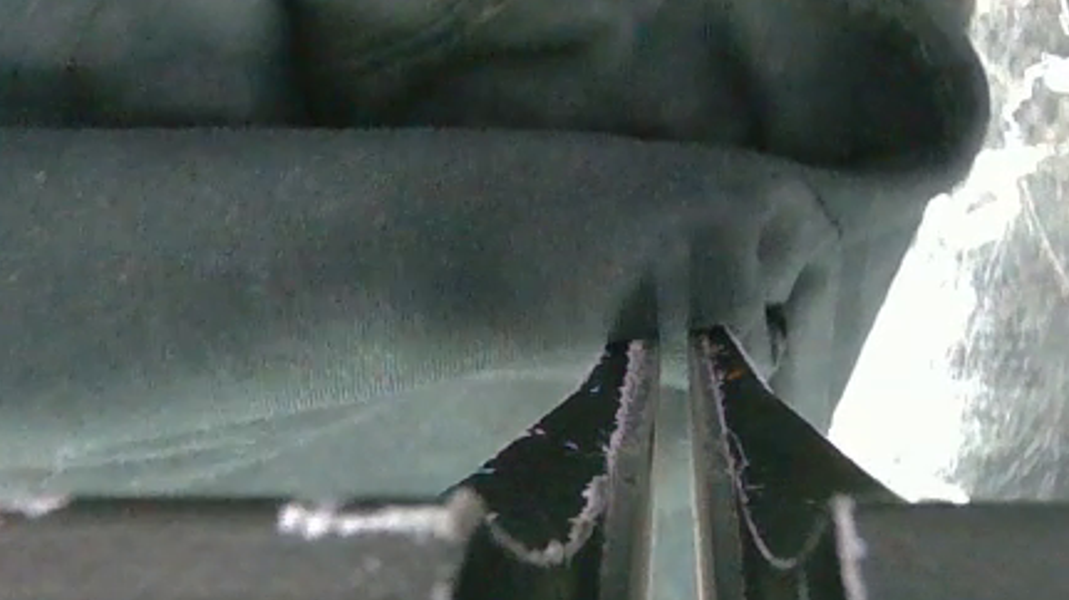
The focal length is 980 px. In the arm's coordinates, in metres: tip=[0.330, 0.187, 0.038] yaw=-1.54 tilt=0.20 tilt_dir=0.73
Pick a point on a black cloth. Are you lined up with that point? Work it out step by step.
Black cloth: at (266, 202)
Spot straight below the gripper: (694, 206)
Offset right in the image: about -0.052 m
Offset up in the image: about 0.030 m
Image right, in the arm's axes = (cos(yaw), sin(yaw)) = (cos(-1.54), sin(-1.54)) = (0.031, -1.000)
Image up, in the arm's axes = (-sin(yaw), cos(yaw)) = (1.000, 0.031)
Move = offset right * image right + offset up * image up = -0.052 * (0.031, -1.000) + 0.030 * (1.000, 0.031) = (0.028, 0.053) m
Goal = tip + move = (0.330, 0.187) + (0.028, 0.053) = (0.358, 0.240) m
Distance to move = sqrt(0.028^2 + 0.053^2) = 0.060 m
Lined up (within 0.02 m)? 0.060 >= 0.02, so no
